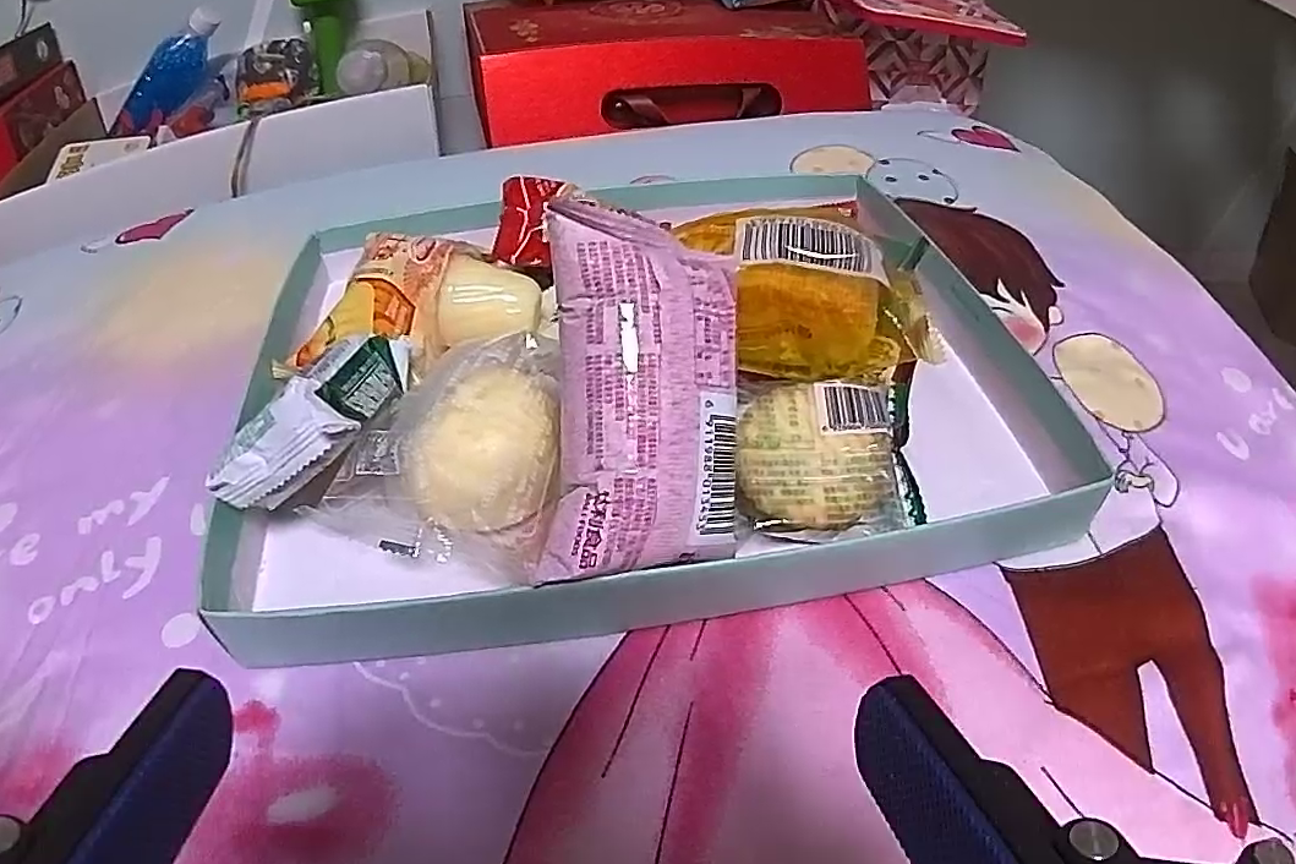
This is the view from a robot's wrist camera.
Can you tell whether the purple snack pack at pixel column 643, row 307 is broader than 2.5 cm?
yes
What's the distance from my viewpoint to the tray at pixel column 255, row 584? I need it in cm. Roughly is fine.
24
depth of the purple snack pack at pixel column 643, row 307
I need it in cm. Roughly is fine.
19
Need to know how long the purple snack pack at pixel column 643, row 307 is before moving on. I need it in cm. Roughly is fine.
9
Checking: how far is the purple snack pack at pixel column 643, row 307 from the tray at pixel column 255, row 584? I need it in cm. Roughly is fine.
15
